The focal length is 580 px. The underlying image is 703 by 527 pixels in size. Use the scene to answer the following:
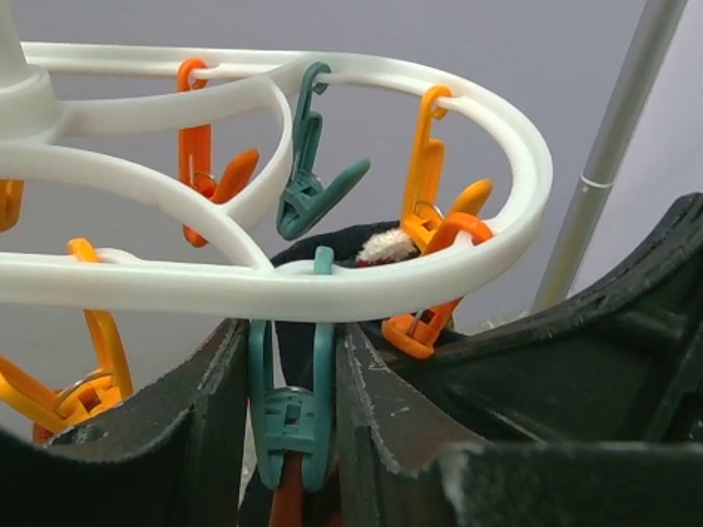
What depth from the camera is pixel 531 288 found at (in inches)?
36.36

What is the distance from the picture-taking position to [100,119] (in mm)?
174

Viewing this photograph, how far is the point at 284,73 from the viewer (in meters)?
0.205

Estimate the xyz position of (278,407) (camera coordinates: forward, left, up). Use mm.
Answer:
(136, 17, -34)

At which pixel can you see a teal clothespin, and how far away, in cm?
(292, 414), 13.8 cm

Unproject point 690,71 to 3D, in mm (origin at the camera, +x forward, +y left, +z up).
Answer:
(776, -441, 250)

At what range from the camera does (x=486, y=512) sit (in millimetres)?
32

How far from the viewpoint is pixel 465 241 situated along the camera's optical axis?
144mm

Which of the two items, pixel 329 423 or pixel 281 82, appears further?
pixel 281 82

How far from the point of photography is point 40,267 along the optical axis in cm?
11.8

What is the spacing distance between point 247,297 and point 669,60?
0.857m

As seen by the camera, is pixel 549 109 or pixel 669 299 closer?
pixel 669 299

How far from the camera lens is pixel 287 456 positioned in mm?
142

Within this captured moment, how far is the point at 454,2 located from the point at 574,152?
12.58 inches

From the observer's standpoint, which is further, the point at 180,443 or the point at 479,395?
the point at 479,395

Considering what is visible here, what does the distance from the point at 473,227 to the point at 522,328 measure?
3.3cm

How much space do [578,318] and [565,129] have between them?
0.682 meters

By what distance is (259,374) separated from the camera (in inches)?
5.20
